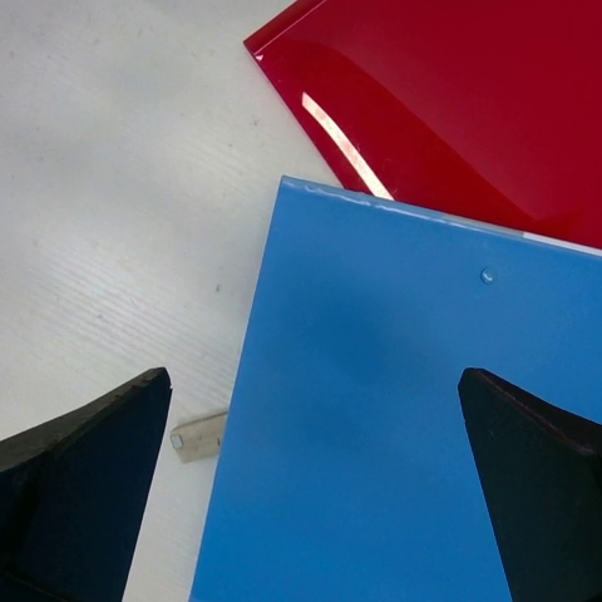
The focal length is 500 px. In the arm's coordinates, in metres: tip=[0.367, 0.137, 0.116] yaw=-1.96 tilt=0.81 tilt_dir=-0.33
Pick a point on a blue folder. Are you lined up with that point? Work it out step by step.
Blue folder: pixel (348, 498)
Spot straight below the gripper: (327, 342)
Error right in the picture ≈ 0.009 m
Error up in the picture ≈ -0.084 m
Picture right, in the arm's axes = (cos(yaw), sin(yaw)) = (cos(-1.96), sin(-1.96)) = (-0.379, -0.925)
Picture up, in the arm's axes = (-sin(yaw), cos(yaw)) = (0.925, -0.379)
Move = error right * picture right + error up * picture up = 0.009 * (-0.379, -0.925) + (-0.084) * (0.925, -0.379) = (-0.081, 0.024) m
New position = tip + move = (0.367, 0.137) + (-0.081, 0.024) = (0.286, 0.161) m
Length of the move = sqrt((-0.081)^2 + 0.024^2) = 0.084 m
Lined up (within 0.02 m)? 0.084 >= 0.02, so no
